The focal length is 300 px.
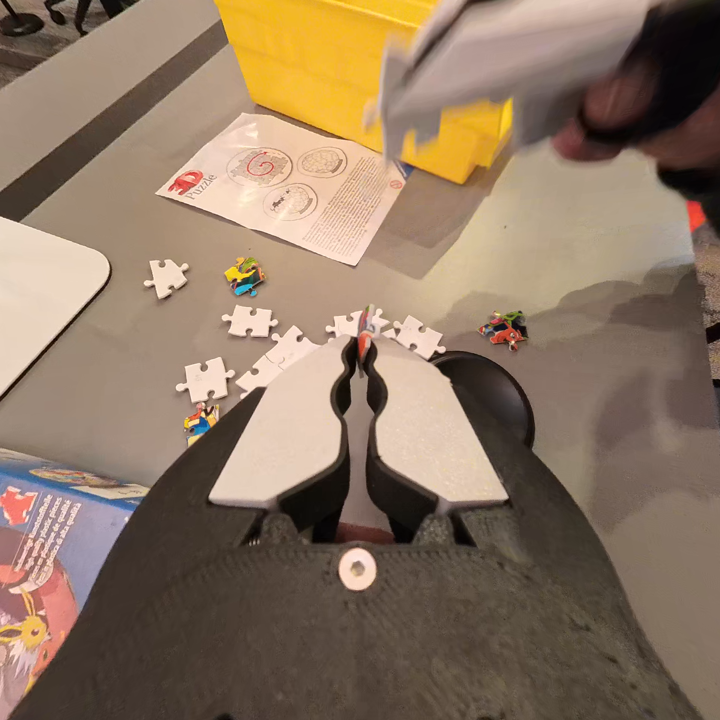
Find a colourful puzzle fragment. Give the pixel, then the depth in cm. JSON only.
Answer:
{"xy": [366, 331], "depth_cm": 12.4}

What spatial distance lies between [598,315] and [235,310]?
0.28 meters

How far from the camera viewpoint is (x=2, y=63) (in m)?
1.70

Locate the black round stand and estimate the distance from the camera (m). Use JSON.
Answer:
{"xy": [495, 389], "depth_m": 0.199}

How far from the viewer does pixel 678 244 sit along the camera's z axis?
0.879ft

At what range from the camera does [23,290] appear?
0.770 ft

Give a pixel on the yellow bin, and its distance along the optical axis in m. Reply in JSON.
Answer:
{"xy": [331, 70], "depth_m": 0.268}

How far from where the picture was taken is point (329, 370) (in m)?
0.10

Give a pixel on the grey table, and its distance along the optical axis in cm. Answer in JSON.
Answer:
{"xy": [97, 350], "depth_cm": 21.9}

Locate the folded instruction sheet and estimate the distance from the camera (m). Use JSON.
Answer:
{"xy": [296, 187], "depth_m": 0.291}

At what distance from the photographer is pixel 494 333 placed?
0.747 feet

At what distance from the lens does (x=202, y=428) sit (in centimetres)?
19.3

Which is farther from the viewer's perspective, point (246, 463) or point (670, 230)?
point (670, 230)

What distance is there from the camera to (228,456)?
7.2 centimetres

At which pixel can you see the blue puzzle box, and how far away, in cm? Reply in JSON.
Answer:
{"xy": [38, 545], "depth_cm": 12.7}

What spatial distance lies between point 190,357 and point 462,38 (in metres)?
0.22

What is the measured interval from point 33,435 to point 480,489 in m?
0.27

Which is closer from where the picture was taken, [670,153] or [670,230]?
[670,153]

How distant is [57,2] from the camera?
5.975 ft

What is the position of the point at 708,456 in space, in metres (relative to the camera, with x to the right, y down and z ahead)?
(0.222, 0.062, 0.193)

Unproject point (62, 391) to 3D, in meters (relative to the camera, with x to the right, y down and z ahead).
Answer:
(-0.202, 0.021, 0.205)

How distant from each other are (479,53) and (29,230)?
0.36 m

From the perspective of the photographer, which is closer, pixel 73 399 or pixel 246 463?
pixel 246 463
